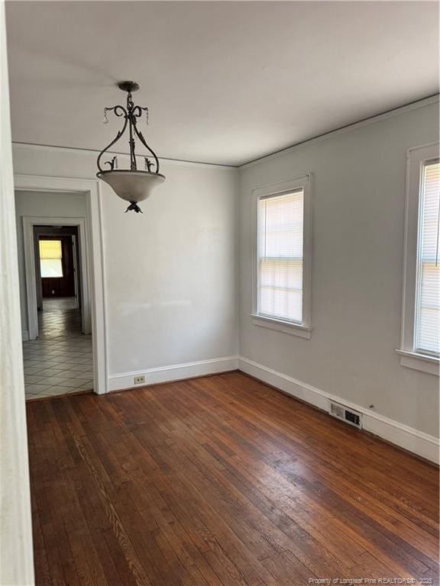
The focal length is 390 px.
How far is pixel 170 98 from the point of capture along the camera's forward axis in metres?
2.62

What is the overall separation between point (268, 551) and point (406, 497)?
1013 mm

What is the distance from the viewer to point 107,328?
4.21 m

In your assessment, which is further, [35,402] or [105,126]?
[35,402]

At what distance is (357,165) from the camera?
3217 mm

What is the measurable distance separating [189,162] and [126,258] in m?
1.35

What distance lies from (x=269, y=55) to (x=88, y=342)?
19.4 feet

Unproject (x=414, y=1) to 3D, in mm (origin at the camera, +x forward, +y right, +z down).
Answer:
(1605, 810, -1217)

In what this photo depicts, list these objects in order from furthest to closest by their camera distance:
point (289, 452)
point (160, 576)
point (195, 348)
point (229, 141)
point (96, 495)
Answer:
point (195, 348) > point (229, 141) > point (289, 452) > point (96, 495) > point (160, 576)

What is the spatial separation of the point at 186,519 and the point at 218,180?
145 inches

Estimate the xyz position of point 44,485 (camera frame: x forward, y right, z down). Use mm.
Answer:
(2588, -1177, 1295)

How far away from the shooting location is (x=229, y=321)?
5.00 m

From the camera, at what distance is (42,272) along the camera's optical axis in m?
13.4

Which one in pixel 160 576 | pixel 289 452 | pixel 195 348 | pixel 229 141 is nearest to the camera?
pixel 160 576

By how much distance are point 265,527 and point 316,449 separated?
3.30ft

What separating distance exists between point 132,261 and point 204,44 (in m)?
2.68

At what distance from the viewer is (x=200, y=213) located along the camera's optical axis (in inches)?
184

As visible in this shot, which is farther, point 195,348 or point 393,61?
point 195,348

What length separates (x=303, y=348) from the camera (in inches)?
156

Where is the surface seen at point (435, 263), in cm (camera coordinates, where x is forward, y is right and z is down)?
(270, 151, -21)

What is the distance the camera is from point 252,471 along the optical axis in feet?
9.00

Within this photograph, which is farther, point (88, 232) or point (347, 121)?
point (88, 232)

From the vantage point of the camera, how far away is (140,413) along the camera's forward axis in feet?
12.4
